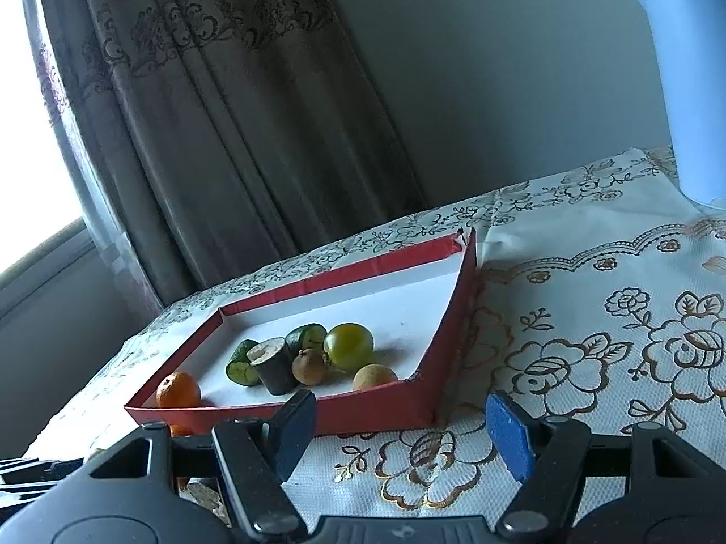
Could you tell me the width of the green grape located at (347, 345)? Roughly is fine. about 35 millimeters
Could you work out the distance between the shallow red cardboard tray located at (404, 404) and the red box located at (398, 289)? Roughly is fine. about 187 millimeters
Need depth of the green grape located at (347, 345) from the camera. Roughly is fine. about 294 millimeters
